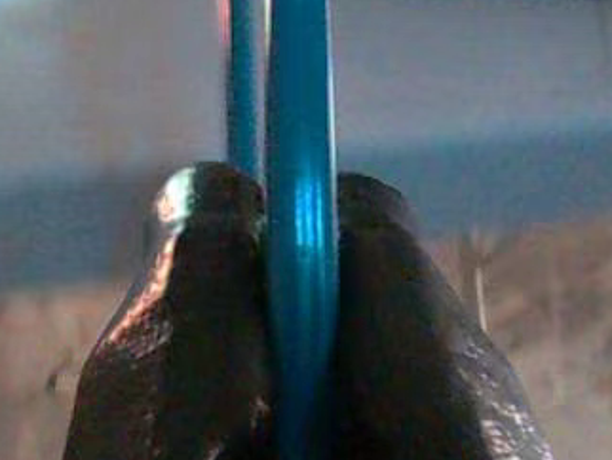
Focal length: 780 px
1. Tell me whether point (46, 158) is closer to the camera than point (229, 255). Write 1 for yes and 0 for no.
0
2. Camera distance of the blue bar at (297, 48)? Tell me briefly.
I'd say 7.3 cm.
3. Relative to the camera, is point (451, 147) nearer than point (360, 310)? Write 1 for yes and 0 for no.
0
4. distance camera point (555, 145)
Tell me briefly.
I'd say 25.9 cm.
